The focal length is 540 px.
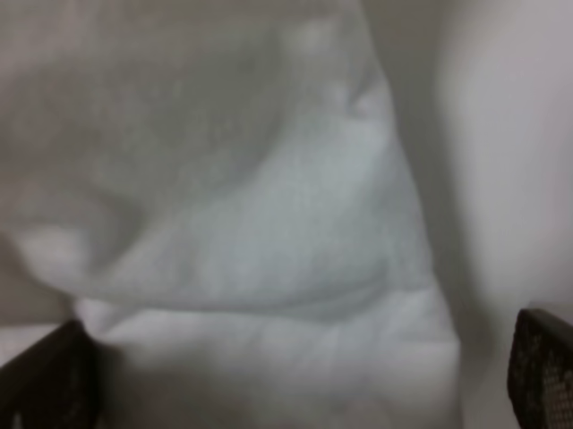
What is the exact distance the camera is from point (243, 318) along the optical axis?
113mm

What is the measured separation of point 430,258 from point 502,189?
1.9cm

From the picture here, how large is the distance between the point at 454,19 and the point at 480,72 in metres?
0.011

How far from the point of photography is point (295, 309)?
112 mm

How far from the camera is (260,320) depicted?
11.3cm

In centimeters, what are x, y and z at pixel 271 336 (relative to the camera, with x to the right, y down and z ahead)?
(-0.3, 2.5, 11.4)

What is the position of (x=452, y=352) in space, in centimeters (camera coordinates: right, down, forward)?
(3.4, 2.9, 11.4)

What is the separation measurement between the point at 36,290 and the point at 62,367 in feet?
0.053

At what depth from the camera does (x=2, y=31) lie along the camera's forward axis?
0.096m

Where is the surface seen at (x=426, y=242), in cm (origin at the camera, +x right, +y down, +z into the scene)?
(2.8, 0.6, 11.0)

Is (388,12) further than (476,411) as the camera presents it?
No

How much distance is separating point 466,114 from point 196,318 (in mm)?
66

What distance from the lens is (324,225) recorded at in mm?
105

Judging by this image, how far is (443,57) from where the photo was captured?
9.9cm

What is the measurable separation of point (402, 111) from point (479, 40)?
1.8 cm

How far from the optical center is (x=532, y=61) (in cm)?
10.1

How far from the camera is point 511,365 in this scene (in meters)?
0.121

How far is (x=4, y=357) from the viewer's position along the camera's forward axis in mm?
106

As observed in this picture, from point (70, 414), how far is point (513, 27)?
11.3cm
